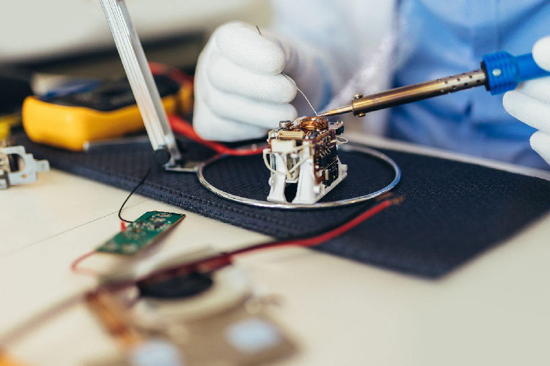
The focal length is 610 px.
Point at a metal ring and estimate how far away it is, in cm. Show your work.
Location: (306, 206)
Endpoints: (207, 188), (400, 176)
Span in the image = sqrt((400 - 207)^2 + (188 - 176)^2) = 193 px
Actual span ≈ 10.5 cm
Depth = focal length * actual span / span in the image = 610 * 10.5 / 193 = 33.2 cm
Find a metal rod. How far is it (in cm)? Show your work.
Location: (411, 94)
Endpoints: (319, 115), (485, 76)
Span in the image = sqrt((485 - 319)^2 + (115 - 76)^2) = 171 px
Actual span ≈ 8.7 cm
Depth = focal length * actual span / span in the image = 610 * 8.7 / 171 = 31.0 cm
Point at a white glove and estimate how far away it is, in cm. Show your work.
Location: (250, 83)
Endpoints: (195, 101), (316, 64)
Span in the image = sqrt((316 - 195)^2 + (101 - 64)^2) = 127 px
Actual span ≈ 7.9 cm
Depth = focal length * actual span / span in the image = 610 * 7.9 / 127 = 37.9 cm
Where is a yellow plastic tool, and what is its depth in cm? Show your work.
Location: (87, 120)
Endpoints: (25, 128), (186, 110)
Span in the image = sqrt((186 - 25)^2 + (128 - 110)^2) = 162 px
Actual span ≈ 11.5 cm
Depth = focal length * actual span / span in the image = 610 * 11.5 / 162 = 43.3 cm
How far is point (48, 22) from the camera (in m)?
0.52
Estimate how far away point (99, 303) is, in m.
0.26
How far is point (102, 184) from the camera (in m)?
0.38
